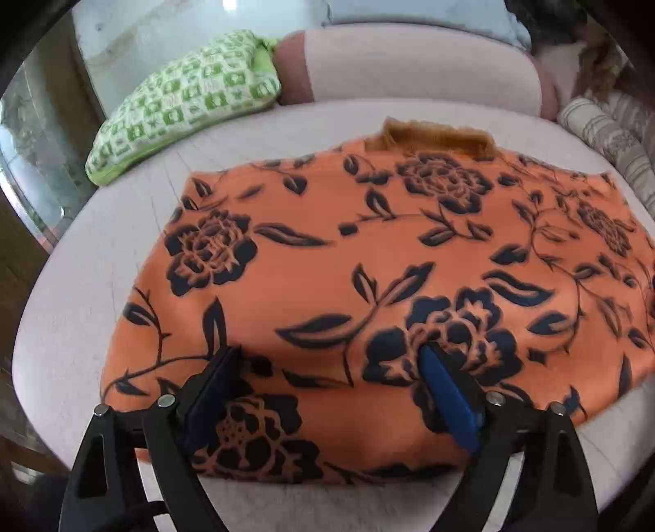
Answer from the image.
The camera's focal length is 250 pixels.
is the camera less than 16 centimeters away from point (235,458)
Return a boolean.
True
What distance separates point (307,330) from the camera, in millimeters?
I'd say 108 millimeters.
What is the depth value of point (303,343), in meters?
Around 0.105 meters.
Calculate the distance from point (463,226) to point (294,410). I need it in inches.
About 5.4 inches.
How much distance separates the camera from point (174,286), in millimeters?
Its depth is about 133 millimeters.
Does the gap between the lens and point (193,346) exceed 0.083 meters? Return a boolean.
True
